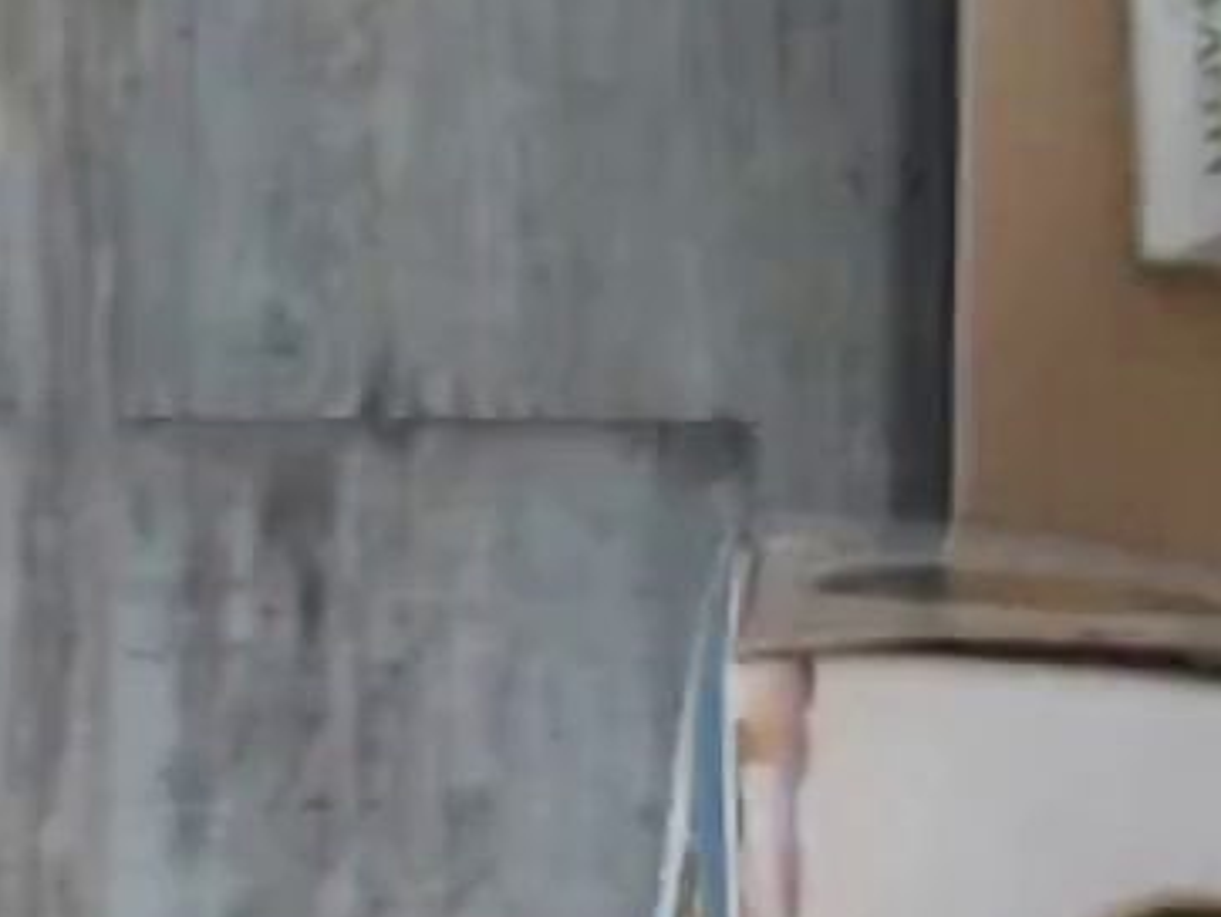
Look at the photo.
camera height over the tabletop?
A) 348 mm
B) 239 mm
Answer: A) 348 mm
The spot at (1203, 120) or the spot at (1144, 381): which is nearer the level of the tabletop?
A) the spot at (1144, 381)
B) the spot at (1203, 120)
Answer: A) the spot at (1144, 381)
